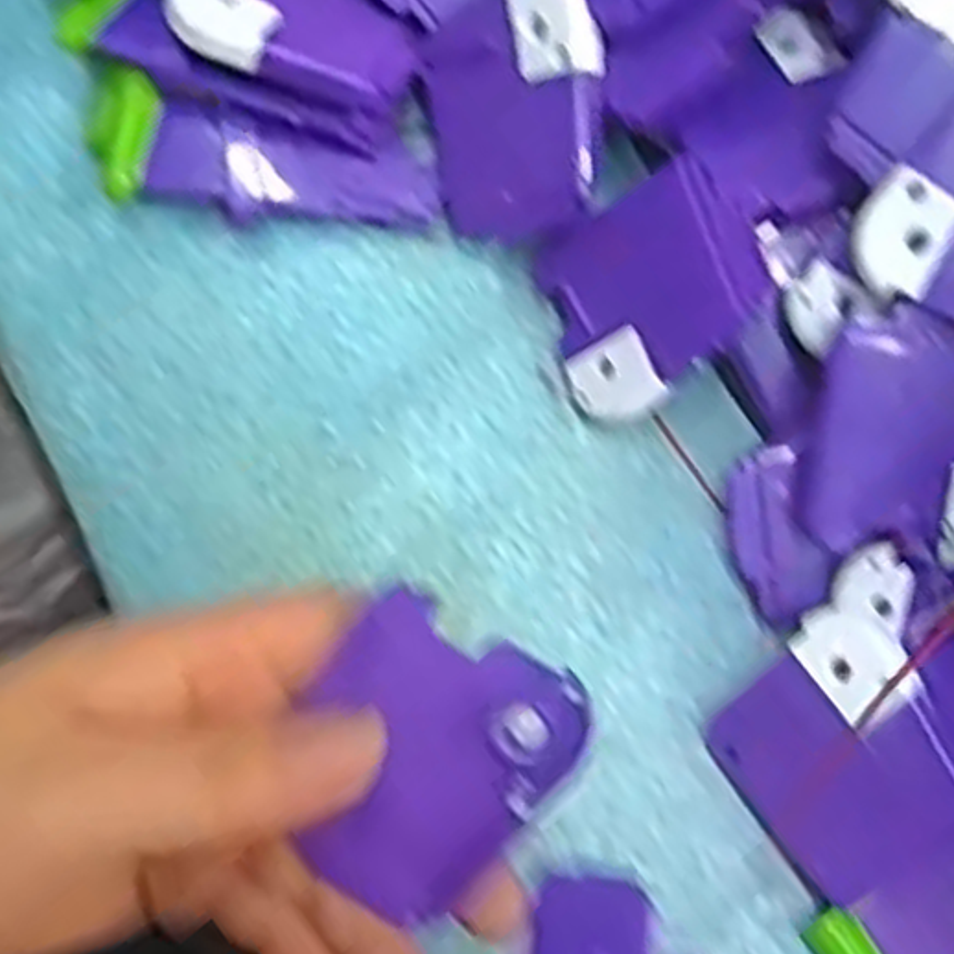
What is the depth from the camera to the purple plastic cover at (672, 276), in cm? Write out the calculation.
Edge pixels: (564, 387), (758, 222)
Physical size across the view ≈ 6.6 cm
Apparent size = √((758 − 564)² + (387 − 222)²) = 255 px
Focal length ≈ 1300 px
Distance from the camera = focal length × physical size ÷ apparent size = 1300 × 6.6 ÷ 255 = 33.6 cm
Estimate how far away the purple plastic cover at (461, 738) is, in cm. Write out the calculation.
Edge pixels: (511, 644), (351, 900)
Physical size across the view ≈ 6.0 cm
Apparent size = √((511 − 351)² + (900 − 644)²) = 302 px
Distance from the camera = focal length × physical size ÷ apparent size = 1300 × 6.0 ÷ 302 = 25.8 cm
